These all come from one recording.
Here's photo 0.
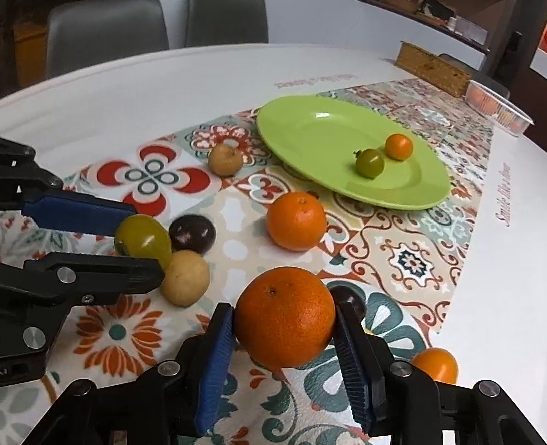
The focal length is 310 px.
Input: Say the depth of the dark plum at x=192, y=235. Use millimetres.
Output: Approximately 175 millimeters.
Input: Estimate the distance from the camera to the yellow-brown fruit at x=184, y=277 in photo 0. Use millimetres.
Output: 152 millimeters or so.
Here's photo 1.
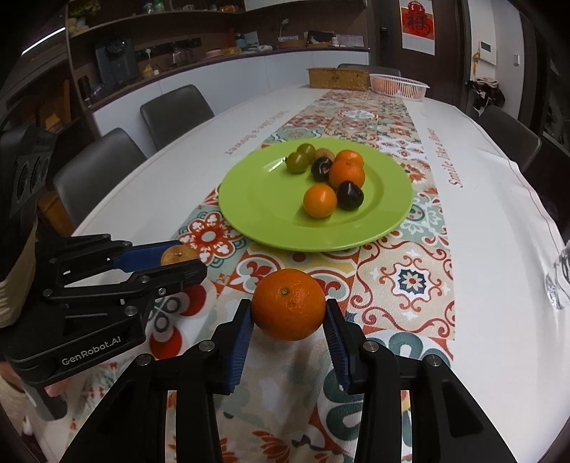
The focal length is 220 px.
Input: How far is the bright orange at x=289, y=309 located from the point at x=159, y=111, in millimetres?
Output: Estimated: 1097 millimeters.
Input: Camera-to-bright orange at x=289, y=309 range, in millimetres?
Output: Approximately 99 millimeters.
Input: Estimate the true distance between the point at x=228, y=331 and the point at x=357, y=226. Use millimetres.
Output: They're about 142 millimeters apart.
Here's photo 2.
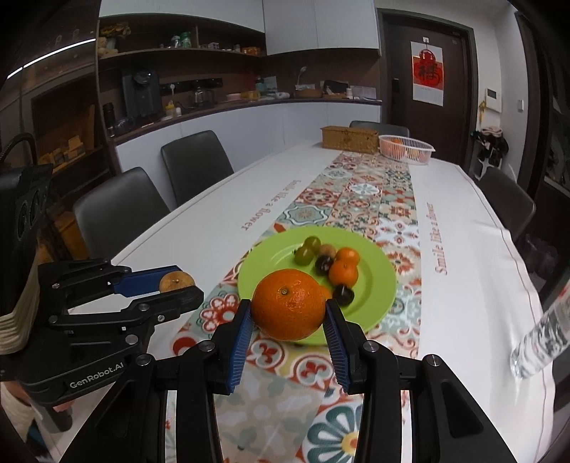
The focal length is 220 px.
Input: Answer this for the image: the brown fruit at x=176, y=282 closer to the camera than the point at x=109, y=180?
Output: Yes.
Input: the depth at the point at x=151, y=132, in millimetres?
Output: Roughly 792 millimeters from the viewpoint.
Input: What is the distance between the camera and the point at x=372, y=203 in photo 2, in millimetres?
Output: I'd estimate 485 millimeters.
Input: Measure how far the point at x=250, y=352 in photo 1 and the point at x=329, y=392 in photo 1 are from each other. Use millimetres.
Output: Straight line: 61 millimeters.
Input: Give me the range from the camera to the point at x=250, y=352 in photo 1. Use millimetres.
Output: Somewhere near 139 millimeters.
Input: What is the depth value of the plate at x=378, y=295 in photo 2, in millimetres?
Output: Roughly 260 millimeters.
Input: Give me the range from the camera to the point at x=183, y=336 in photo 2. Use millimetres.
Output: 244 millimeters or so.
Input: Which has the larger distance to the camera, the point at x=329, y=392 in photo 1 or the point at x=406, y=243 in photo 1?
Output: Farther: the point at x=406, y=243 in photo 1
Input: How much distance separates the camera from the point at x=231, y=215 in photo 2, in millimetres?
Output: I'd estimate 485 millimeters.
